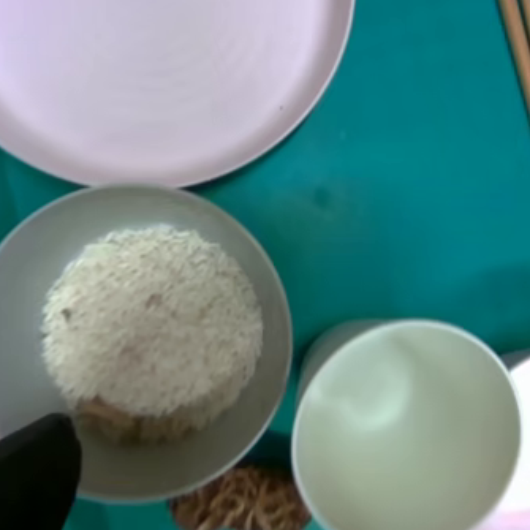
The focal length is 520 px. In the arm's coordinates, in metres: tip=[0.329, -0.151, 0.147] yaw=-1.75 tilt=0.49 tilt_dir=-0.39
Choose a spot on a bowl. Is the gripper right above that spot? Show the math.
Bowl: pixel (133, 473)
Spot straight below the gripper: (278, 353)
Offset right in the picture ≈ -0.057 m
Offset up in the picture ≈ -0.050 m
Picture right, in the arm's axes = (cos(yaw), sin(yaw)) = (cos(-1.75), sin(-1.75)) = (-0.178, -0.984)
Picture up, in the arm's axes = (-sin(yaw), cos(yaw)) = (0.984, -0.178)
Move = offset right × picture right + offset up × picture up = -0.057 × (-0.178, -0.984) + (-0.050) × (0.984, -0.178) = (-0.039, 0.065) m
Goal = tip + move = (0.329, -0.151) + (-0.039, 0.065) = (0.290, -0.086) m
Distance to move = √((-0.039)² + 0.065²) = 0.076 m
Lined up (within 0.02 m)? 0.076 ≥ 0.02, so no
